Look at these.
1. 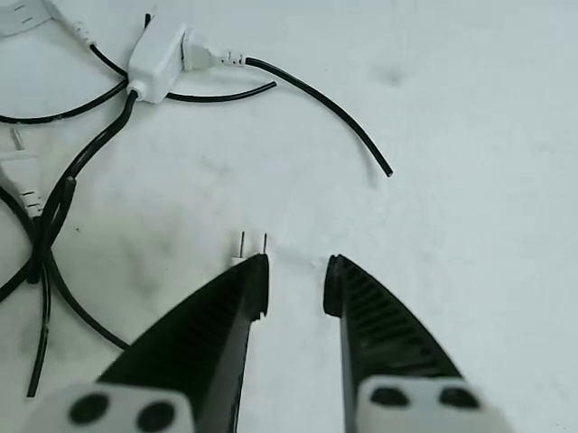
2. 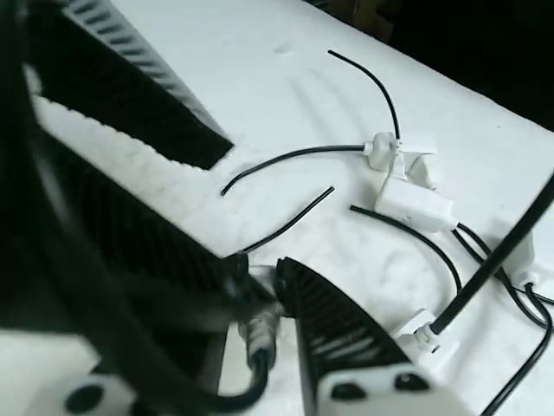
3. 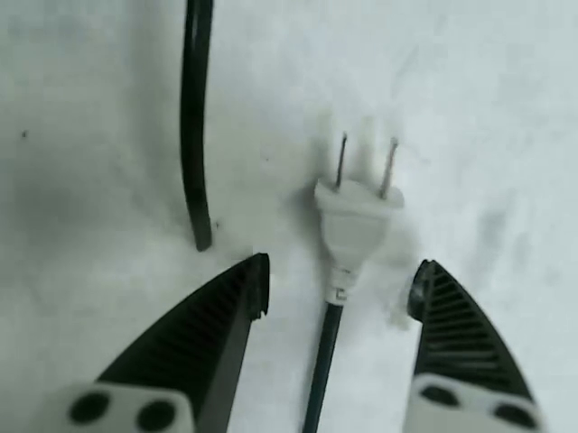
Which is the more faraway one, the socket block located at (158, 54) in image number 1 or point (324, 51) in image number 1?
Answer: Point (324, 51) in image number 1
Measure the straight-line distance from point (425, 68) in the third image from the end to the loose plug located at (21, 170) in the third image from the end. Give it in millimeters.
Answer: ~275 millimeters
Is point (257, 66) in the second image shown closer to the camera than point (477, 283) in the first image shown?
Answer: No
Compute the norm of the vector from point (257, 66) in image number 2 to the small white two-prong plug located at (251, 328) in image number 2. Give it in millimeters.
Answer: ~343 millimeters
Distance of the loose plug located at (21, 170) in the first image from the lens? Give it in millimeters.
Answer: ~233 millimeters
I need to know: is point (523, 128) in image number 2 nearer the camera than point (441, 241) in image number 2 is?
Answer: No
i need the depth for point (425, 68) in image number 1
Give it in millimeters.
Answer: ~304 millimeters
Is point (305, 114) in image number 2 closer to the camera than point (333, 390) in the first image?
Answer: No
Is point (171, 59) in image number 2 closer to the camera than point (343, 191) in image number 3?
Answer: No
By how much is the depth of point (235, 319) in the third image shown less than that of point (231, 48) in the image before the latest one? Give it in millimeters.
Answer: 316 millimeters
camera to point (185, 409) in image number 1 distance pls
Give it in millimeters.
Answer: ~73 millimeters
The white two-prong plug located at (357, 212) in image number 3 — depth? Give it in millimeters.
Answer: ~117 millimeters
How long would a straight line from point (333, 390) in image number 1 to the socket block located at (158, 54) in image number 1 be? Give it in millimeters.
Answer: ~217 millimeters
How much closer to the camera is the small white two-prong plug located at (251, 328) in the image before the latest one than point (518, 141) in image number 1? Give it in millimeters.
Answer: 177 millimeters
